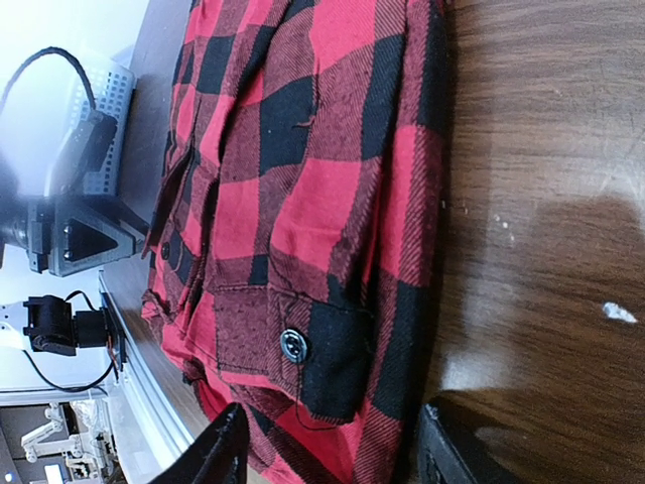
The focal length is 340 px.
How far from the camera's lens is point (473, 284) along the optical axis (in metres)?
0.087

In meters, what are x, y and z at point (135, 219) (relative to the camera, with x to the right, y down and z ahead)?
(-0.175, -0.019, 0.278)

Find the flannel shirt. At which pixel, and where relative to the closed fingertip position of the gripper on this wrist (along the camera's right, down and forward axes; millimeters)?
(303, 151), offset (-10, -87, 30)

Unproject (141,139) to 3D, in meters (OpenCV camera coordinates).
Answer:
(-0.229, -0.123, 0.366)

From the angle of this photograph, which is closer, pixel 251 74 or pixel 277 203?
pixel 277 203

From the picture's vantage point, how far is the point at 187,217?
204 millimetres

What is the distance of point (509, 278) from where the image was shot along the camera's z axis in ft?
0.261

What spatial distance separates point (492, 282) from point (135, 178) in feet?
1.359

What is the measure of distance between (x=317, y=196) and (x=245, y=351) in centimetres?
6.8

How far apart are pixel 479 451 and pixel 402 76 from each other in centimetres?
9.8

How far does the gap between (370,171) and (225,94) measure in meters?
0.107

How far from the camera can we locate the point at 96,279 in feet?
2.113

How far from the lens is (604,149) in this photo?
0.061m

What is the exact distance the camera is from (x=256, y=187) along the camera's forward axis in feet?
0.486

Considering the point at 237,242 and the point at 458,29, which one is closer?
the point at 458,29

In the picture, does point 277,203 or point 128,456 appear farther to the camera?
point 128,456

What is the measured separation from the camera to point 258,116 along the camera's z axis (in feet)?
0.488

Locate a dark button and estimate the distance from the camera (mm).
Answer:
(293, 346), 110 mm

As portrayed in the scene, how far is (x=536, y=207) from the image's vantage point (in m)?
0.074
